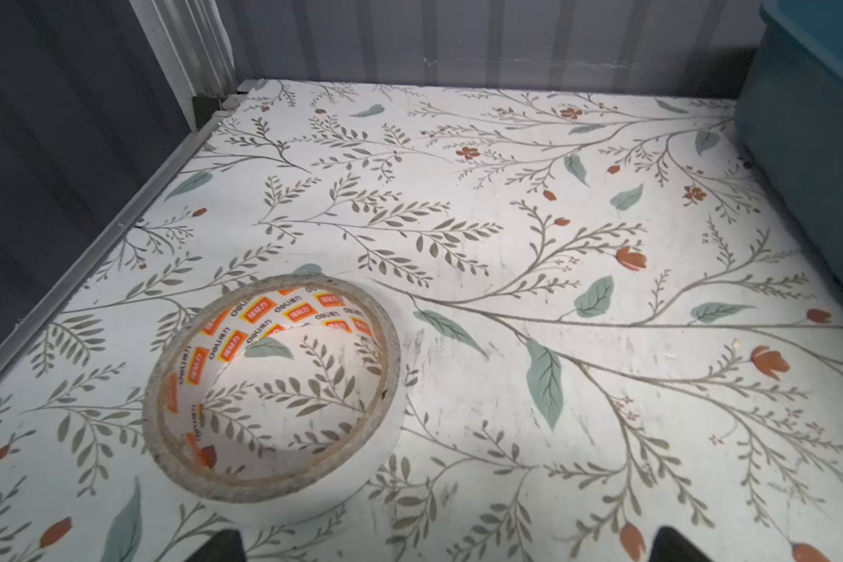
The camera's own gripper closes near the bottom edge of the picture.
How far does the hand need to go straight ahead to be even with the tape roll at <275, 387>, in m? A rough figure will do.
Answer: 0.08 m.
Which way should I jog the tool to line it up with the tape roll at <275, 387>, left or right?
Answer: Left.
